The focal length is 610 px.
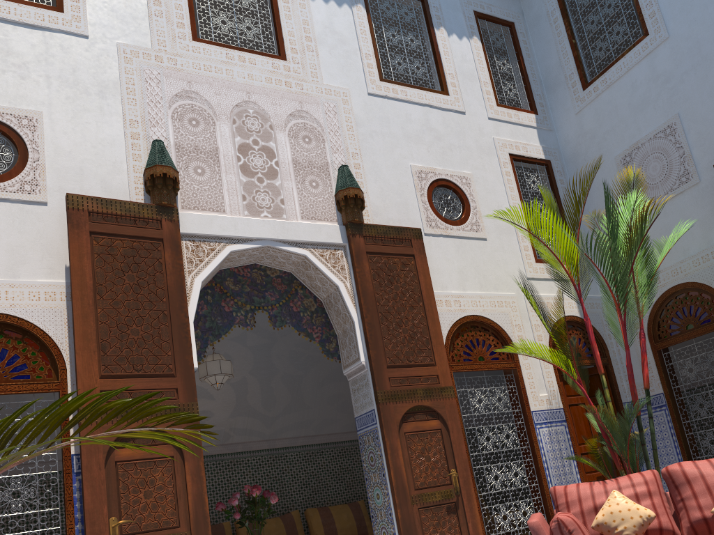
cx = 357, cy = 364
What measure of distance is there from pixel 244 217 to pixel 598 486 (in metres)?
2.52

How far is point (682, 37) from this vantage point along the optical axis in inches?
170

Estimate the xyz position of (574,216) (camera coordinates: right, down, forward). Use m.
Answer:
(1.47, -1.00, 4.13)

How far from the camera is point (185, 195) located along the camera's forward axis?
3.57 metres

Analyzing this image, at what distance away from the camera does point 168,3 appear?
3.89 meters

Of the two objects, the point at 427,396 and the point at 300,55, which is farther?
the point at 300,55

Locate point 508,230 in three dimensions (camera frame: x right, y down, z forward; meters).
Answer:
(1.17, -1.04, 4.73)

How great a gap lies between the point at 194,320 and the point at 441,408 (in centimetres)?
162

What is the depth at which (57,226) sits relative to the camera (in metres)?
3.19

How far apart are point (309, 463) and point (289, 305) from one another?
7.73 feet

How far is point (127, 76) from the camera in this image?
3.61 meters

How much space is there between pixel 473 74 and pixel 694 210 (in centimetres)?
209

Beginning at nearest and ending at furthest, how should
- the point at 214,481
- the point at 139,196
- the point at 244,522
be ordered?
the point at 139,196, the point at 244,522, the point at 214,481

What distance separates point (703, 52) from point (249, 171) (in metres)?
3.21

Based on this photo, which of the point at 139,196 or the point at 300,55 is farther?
the point at 300,55

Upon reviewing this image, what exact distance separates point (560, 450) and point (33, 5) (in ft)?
14.1

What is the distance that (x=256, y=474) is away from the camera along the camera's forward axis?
5660mm

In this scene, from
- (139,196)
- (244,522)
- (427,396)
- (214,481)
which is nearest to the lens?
(139,196)

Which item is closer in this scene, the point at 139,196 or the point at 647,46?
the point at 139,196

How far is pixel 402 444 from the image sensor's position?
12.1 feet

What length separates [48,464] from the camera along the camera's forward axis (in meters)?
4.92

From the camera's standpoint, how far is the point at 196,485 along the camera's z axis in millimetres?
3068

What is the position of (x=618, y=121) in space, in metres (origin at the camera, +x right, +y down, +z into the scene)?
(2.06, -1.90, 4.80)
